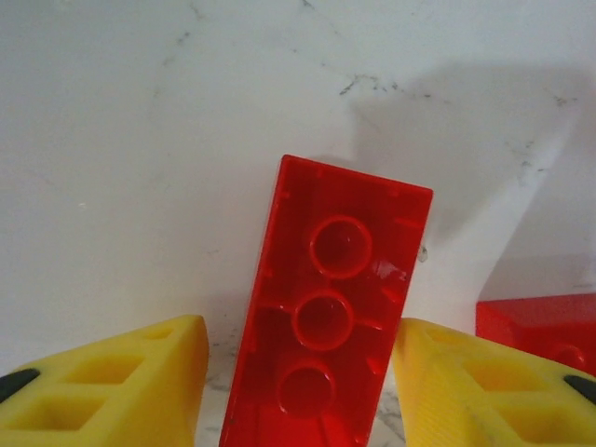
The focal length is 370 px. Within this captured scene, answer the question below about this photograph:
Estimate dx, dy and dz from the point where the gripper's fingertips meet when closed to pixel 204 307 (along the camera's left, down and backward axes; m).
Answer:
(0.025, -0.007, 0.000)

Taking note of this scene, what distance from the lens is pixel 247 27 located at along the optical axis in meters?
0.089

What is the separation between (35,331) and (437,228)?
0.355 ft

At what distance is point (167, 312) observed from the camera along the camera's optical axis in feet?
0.311

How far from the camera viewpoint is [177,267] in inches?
3.69

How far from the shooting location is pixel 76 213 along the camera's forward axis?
3.54 inches

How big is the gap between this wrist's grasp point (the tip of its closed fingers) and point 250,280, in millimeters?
19

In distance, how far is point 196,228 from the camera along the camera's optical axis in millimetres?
93

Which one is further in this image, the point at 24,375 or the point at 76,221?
the point at 76,221

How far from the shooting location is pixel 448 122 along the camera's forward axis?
0.317 feet

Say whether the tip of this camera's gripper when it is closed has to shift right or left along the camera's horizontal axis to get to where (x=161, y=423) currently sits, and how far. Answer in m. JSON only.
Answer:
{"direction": "left", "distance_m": 0.026}

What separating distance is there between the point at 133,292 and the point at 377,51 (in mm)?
88

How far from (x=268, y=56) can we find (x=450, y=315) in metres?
0.085

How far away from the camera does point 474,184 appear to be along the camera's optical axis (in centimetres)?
9.9

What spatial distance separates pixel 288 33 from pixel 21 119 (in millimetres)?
68

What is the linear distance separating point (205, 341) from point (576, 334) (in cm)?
8.9

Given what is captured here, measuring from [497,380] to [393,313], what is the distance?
23 millimetres

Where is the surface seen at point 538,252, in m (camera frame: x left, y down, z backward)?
(-0.069, 0.009, -0.103)

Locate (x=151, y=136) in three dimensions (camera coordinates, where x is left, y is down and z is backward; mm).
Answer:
(36, -21, -90)

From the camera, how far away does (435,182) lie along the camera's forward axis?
98 millimetres

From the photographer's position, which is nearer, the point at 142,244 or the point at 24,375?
the point at 24,375

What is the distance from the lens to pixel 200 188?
0.092m

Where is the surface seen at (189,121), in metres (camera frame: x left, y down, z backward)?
(0.027, -0.025, -0.090)

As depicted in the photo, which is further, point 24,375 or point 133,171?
point 133,171
